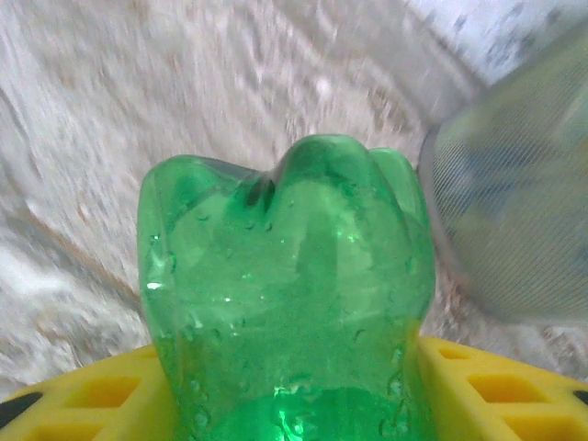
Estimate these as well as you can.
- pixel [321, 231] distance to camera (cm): 7.1
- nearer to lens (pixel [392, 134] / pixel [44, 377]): pixel [44, 377]
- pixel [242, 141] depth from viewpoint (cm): 24.1
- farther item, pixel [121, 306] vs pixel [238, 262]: pixel [121, 306]
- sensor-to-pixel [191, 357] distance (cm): 6.6
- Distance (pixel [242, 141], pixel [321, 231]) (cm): 18.4
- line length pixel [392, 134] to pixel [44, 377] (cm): 28.9
